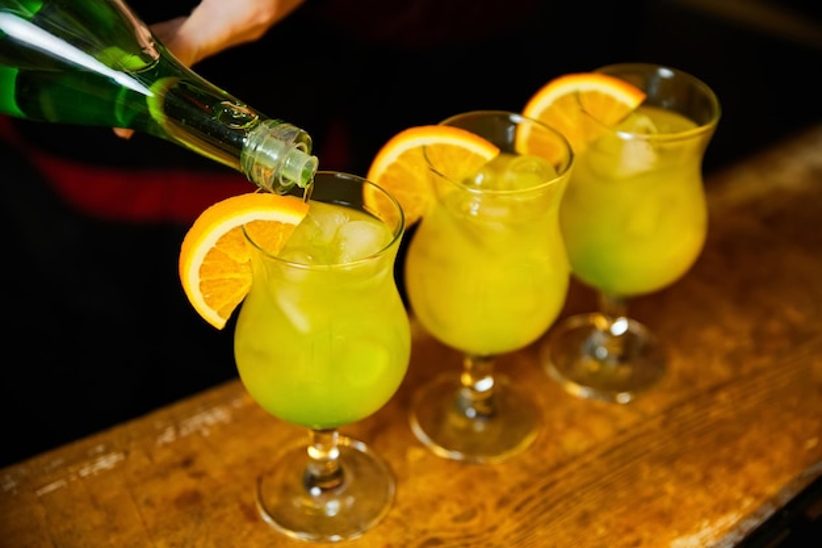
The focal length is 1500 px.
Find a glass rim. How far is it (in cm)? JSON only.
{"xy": [343, 204], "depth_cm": 70.5}
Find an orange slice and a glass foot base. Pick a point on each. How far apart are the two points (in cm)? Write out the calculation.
Orange slice: at (230, 249), depth ~ 66.8 cm
Glass foot base: at (330, 502), depth ~ 74.9 cm
Offset across the image ~ 13.2 cm
Depth offset = 74.9 - 66.8 = 8.1 cm
Distance = sqrt(offset across the image**2 + depth offset**2) = sqrt(13.2**2 + 8.1**2) = 15.5 cm
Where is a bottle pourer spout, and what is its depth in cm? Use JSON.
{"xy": [279, 157], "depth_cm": 63.6}
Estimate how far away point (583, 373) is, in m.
0.841
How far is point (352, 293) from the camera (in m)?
0.674
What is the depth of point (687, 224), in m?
0.809
